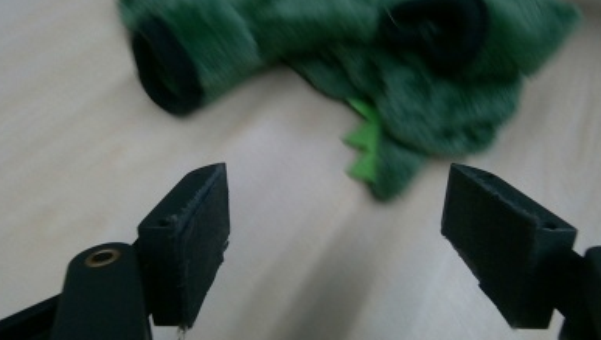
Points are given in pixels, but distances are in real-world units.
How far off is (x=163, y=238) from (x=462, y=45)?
5.38 inches

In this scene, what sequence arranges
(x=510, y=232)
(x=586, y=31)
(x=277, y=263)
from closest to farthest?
(x=510, y=232), (x=277, y=263), (x=586, y=31)

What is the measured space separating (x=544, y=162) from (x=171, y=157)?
18.6cm

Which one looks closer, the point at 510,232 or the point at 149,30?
the point at 510,232

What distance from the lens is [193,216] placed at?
7.3 centimetres

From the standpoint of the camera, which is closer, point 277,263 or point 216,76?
point 277,263

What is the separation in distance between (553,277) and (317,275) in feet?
0.28

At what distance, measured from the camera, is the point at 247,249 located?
0.461ft

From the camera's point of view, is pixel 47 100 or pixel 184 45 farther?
pixel 47 100

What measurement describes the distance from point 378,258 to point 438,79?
0.09 metres

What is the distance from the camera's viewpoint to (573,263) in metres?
0.06

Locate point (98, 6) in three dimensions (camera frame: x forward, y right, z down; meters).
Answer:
(0.210, -0.126, -0.102)

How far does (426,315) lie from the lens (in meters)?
0.13

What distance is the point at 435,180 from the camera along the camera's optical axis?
16.0 cm

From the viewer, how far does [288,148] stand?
0.17 metres

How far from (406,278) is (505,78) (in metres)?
0.10

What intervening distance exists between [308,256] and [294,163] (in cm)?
4.5

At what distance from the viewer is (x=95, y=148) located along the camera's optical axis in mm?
160

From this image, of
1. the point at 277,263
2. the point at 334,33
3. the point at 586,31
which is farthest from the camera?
the point at 586,31

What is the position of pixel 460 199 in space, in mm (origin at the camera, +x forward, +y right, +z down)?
(87, 42, 8)

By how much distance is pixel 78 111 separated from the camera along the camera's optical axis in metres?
0.17

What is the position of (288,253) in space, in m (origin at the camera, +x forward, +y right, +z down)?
(0.140, -0.005, 0.035)

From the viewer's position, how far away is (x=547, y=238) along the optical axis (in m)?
0.06
